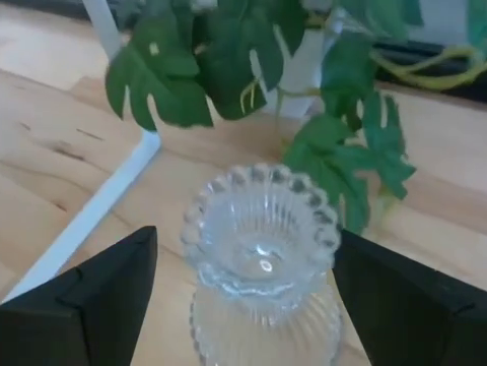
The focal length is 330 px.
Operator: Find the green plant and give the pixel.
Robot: 233,61
